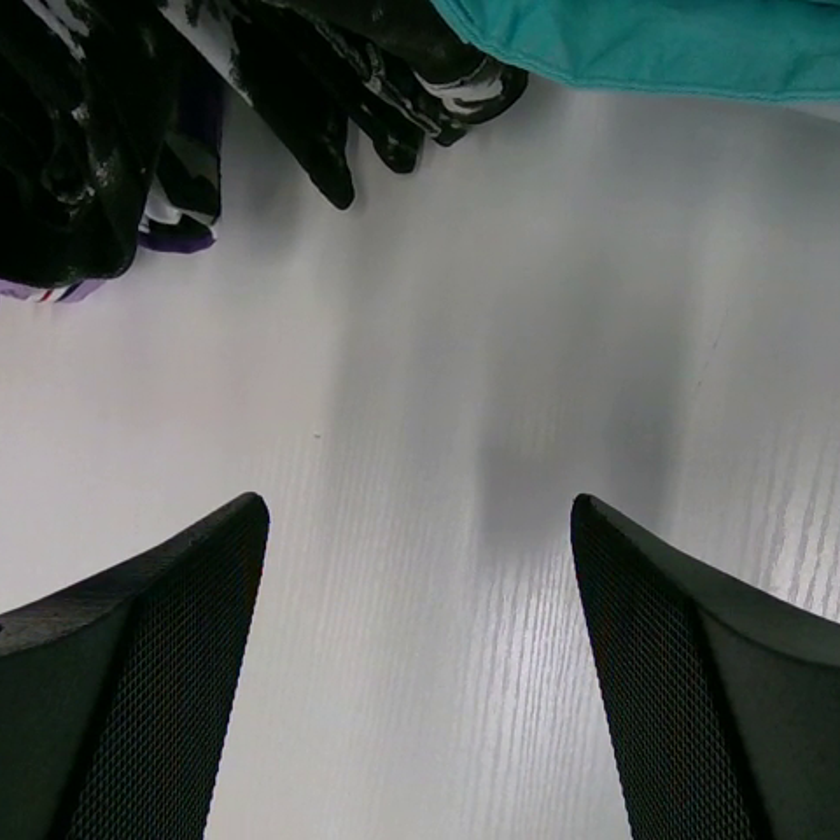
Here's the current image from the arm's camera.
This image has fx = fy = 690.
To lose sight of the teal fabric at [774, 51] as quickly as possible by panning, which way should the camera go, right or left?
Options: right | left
left
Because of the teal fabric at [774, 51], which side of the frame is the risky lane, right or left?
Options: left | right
right
